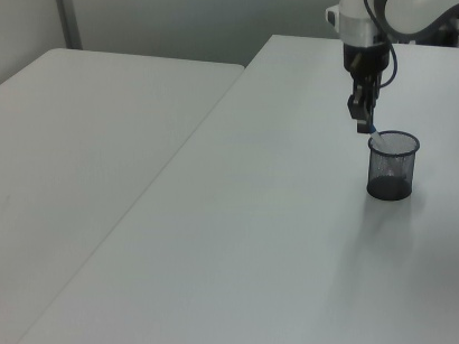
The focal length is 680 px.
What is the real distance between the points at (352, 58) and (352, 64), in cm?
1.0
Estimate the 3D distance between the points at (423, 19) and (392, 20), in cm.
4.2
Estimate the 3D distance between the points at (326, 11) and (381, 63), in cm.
13.2
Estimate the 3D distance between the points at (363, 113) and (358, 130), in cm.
6.6
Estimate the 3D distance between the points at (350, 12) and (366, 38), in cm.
4.7
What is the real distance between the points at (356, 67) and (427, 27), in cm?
19.0
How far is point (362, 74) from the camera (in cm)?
111.0
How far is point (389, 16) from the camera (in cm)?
93.2
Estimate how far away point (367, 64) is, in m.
1.096
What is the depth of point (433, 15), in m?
0.912
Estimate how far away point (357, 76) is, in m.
1.116
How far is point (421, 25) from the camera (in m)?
0.924
